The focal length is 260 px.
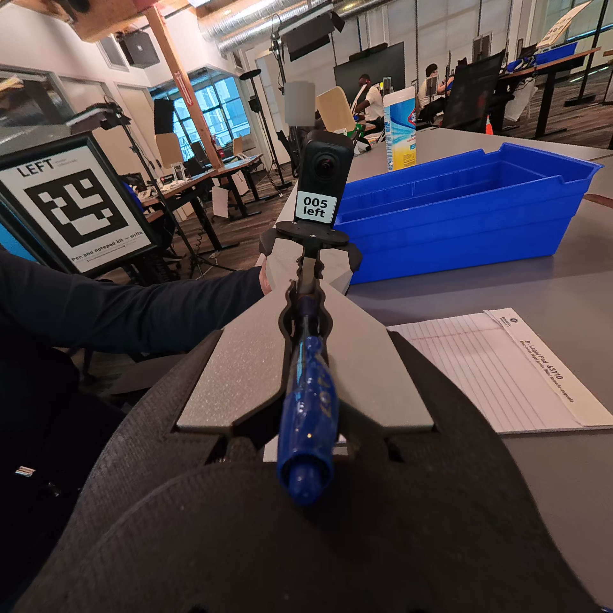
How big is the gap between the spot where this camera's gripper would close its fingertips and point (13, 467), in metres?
0.402

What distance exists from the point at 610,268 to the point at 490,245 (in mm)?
115

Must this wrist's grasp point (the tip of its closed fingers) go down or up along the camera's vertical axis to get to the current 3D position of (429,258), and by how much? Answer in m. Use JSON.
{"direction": "up", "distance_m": 0.050}

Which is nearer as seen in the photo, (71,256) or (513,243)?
(513,243)

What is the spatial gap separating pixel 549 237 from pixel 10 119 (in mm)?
5255

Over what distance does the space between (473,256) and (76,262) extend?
3.037 feet

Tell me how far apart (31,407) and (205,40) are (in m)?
6.704

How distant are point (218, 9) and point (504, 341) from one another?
6.694m

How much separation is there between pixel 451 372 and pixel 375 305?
12.8cm

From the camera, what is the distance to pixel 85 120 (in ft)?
5.135

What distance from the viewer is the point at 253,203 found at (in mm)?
4972

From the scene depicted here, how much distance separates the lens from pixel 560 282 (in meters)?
0.284

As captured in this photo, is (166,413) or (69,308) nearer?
(166,413)

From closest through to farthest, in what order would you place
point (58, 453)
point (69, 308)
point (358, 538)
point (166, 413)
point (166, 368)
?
point (358, 538) < point (166, 413) < point (58, 453) < point (69, 308) < point (166, 368)

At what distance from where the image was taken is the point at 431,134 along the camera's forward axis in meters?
1.273

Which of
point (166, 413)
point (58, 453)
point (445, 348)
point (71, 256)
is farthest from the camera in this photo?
point (71, 256)

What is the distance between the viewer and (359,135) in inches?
53.56

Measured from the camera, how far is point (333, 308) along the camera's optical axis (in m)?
0.108

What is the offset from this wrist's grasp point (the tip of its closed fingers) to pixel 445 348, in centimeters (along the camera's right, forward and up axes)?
(13.9, 10.3, -5.7)

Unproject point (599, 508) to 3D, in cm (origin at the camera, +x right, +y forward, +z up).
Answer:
(16.4, 14.4, -11.3)

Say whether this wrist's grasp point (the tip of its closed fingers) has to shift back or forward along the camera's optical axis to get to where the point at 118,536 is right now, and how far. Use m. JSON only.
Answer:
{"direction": "back", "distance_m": 0.110}

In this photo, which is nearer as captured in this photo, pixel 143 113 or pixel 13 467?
pixel 13 467

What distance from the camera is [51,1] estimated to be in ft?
10.926

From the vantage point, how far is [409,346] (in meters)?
0.089

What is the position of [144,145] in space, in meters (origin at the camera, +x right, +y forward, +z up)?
(-2.917, 4.630, 2.900)

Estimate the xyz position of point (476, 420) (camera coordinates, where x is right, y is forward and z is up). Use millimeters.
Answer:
(43, 65, -29)

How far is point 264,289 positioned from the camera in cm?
30.4
